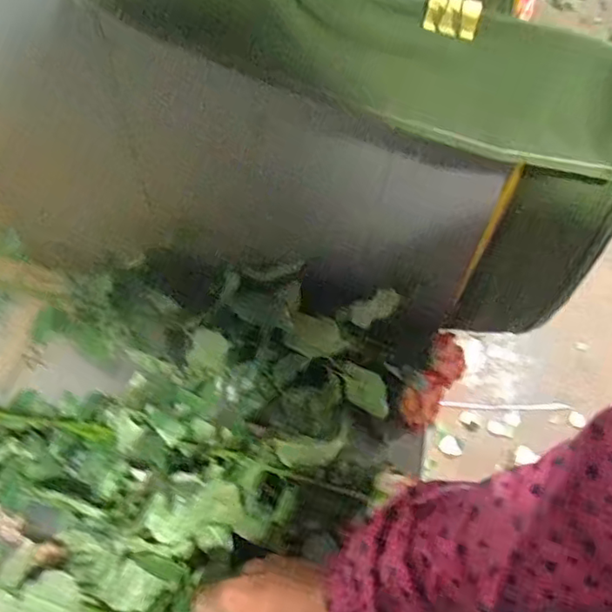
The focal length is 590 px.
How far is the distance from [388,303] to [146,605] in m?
0.344

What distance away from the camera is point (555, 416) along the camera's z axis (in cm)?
141.3

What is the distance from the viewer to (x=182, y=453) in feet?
1.900

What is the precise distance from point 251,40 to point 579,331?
1.360m

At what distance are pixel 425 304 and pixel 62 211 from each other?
0.392m

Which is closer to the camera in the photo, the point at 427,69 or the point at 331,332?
the point at 427,69

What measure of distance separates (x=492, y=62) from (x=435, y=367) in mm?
348

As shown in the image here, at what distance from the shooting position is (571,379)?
4.877ft

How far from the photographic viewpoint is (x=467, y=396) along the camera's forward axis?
4.795 ft

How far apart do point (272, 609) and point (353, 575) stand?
81 millimetres

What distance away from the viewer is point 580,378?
148.7 centimetres

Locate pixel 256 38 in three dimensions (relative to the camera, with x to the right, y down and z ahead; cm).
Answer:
(-3.3, -18.0, 39.3)

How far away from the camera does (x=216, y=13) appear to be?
390 millimetres

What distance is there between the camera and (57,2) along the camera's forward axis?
0.425m

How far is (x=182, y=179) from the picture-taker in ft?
1.857

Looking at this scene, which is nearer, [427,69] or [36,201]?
[427,69]

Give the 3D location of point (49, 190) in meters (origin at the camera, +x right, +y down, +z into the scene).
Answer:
(-0.257, -0.117, 0.597)

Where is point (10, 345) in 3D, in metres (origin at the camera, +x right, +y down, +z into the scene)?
(-0.324, 0.043, 0.661)

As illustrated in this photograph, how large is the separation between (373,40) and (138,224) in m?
0.330

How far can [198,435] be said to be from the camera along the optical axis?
587mm

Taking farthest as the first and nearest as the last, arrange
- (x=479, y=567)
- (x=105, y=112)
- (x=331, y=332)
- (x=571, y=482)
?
1. (x=331, y=332)
2. (x=105, y=112)
3. (x=479, y=567)
4. (x=571, y=482)

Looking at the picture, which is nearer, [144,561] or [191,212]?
[144,561]

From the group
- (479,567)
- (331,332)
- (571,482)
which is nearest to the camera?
(571,482)
